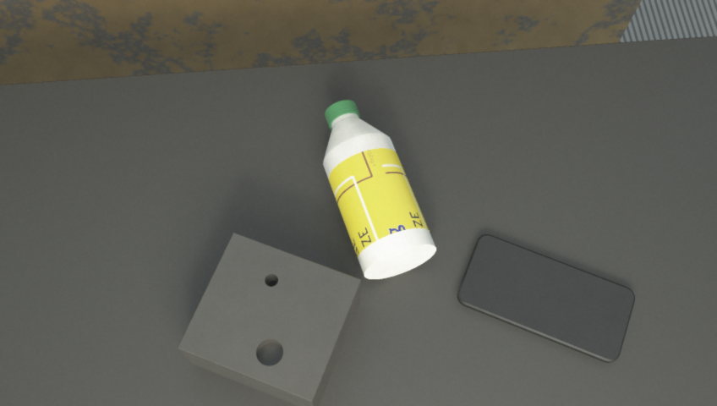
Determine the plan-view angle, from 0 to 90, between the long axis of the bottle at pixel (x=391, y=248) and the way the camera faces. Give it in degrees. 20
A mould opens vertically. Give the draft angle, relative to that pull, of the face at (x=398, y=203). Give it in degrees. 69
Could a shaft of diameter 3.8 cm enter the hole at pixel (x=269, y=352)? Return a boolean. false
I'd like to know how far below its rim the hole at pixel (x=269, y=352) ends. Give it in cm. 1.3
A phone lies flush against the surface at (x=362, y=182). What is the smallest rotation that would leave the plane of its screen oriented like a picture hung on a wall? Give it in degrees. 71
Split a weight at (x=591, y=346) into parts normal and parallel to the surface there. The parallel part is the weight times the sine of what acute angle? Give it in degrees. 1
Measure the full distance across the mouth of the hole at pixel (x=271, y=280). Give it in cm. 1.1
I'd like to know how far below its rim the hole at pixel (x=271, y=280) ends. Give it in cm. 1.8
